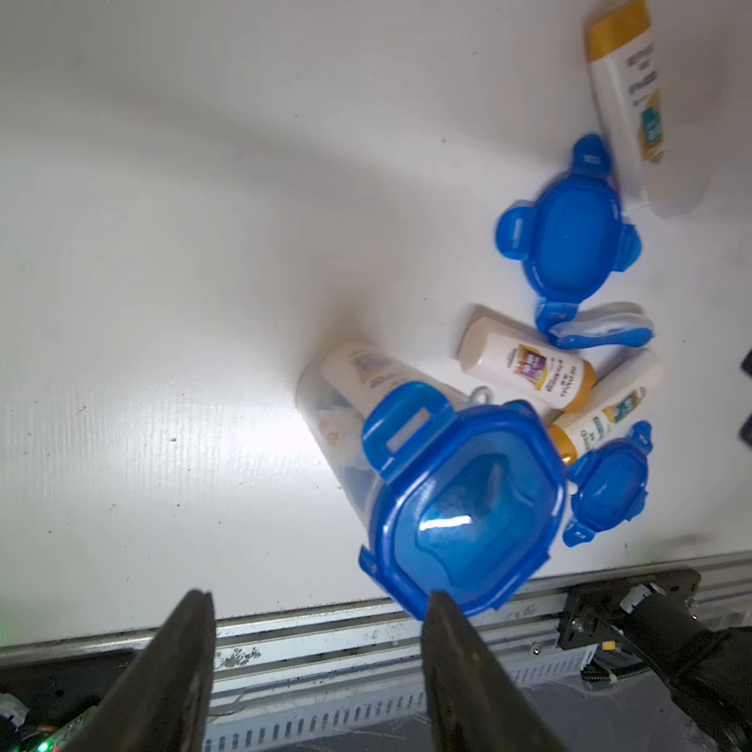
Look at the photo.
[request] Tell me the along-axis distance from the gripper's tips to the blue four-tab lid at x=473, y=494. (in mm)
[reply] 59 mm.
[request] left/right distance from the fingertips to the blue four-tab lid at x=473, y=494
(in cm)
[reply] 5.8 cm right.
